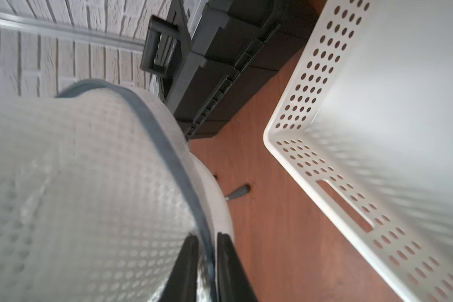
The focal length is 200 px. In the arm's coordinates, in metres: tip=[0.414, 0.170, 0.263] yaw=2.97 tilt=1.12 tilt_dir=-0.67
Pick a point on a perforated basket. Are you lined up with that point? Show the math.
Perforated basket: pixel (398, 67)
Going straight down, the gripper lands at: (412, 184)
Error right in the picture ≈ -0.013 m
Error up in the picture ≈ 0.121 m
Picture right, in the arm's axes = (cos(yaw), sin(yaw)) = (cos(2.97), sin(2.97)) = (-0.985, 0.171)
Picture up, in the arm's axes = (-sin(yaw), cos(yaw)) = (-0.171, -0.985)
Move = error right · picture right + error up · picture up = -0.013 · (-0.985, 0.171) + 0.121 · (-0.171, -0.985) = (-0.008, -0.121) m
New position = tip + move = (0.414, 0.170) + (-0.008, -0.121) = (0.406, 0.049) m
Length of the move = √((-0.008)² + (-0.121)²) = 0.121 m
Lined up (within 0.02 m)? 0.121 ≥ 0.02, so no
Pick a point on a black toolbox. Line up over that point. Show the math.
Black toolbox: pixel (211, 68)
Going straight down, the gripper lands at: (412, 184)
Error right in the picture ≈ -0.202 m
Error up in the picture ≈ 0.147 m
Picture right, in the arm's axes = (cos(yaw), sin(yaw)) = (cos(2.97), sin(2.97)) = (-0.985, 0.171)
Picture up, in the arm's axes = (-sin(yaw), cos(yaw)) = (-0.171, -0.985)
Move = error right · picture right + error up · picture up = -0.202 · (-0.985, 0.171) + 0.147 · (-0.171, -0.985) = (0.174, -0.179) m
New position = tip + move = (0.414, 0.170) + (0.174, -0.179) = (0.588, -0.009) m
Length of the move = √(0.174² + (-0.179)²) = 0.250 m
Lined up before the move (within 0.02 m)? 0.250 ≥ 0.02, so no
